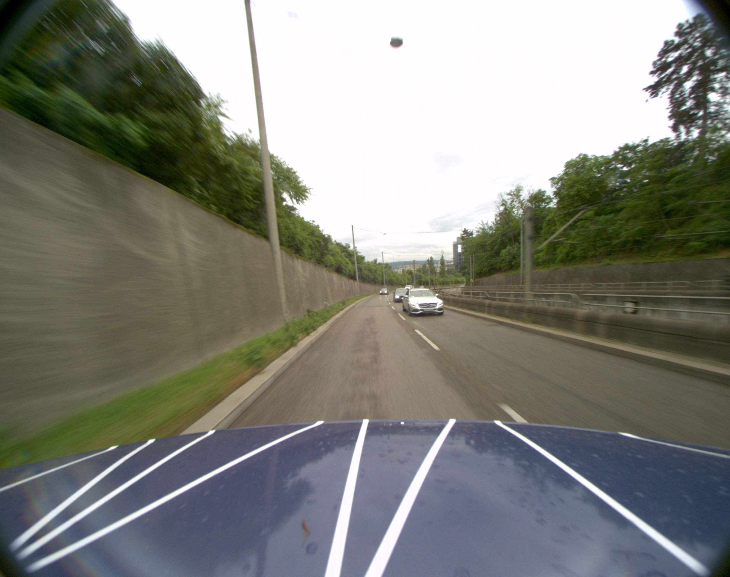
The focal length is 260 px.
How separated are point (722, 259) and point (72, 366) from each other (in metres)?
29.6

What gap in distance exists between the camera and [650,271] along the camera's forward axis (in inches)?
823

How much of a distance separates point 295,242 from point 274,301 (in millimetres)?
8461

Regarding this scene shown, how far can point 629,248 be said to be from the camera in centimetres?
2481

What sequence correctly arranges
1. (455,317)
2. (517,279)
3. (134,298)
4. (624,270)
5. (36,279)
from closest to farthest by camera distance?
(36,279) < (134,298) < (455,317) < (624,270) < (517,279)

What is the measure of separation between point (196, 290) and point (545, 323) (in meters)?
9.31

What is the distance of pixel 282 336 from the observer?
23.0ft

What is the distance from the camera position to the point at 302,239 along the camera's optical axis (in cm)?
1740

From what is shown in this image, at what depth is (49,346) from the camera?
2643 millimetres

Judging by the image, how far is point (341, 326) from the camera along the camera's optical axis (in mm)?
11712

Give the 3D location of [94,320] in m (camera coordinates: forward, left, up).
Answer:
(3.11, 3.30, -0.35)

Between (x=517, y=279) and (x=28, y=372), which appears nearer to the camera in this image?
(x=28, y=372)

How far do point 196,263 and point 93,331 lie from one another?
233cm

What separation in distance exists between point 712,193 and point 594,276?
9498 mm

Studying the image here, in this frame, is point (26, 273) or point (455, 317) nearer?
point (26, 273)

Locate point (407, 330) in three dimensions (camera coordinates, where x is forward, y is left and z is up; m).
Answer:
(9.63, -1.56, -1.48)

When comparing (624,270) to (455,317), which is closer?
(455,317)

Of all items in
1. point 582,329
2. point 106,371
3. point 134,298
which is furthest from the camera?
point 582,329

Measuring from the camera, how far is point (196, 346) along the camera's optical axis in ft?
15.7

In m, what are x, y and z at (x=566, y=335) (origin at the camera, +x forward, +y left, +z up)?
(6.91, -5.41, -1.20)

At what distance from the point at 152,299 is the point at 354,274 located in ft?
146

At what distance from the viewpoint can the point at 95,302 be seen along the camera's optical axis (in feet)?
10.4

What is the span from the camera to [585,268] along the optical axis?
27.6 meters
